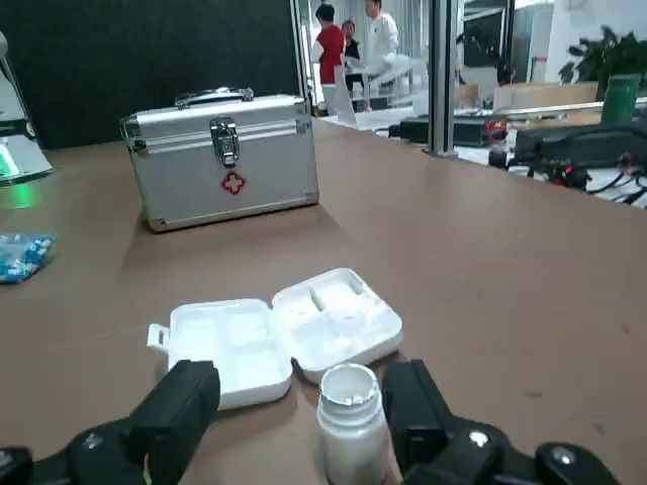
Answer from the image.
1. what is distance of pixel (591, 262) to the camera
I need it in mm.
366
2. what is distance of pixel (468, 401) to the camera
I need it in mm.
231
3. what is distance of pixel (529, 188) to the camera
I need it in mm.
582
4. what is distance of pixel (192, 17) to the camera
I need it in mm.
1619
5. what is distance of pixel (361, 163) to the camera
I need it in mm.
847
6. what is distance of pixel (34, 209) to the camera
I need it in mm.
745
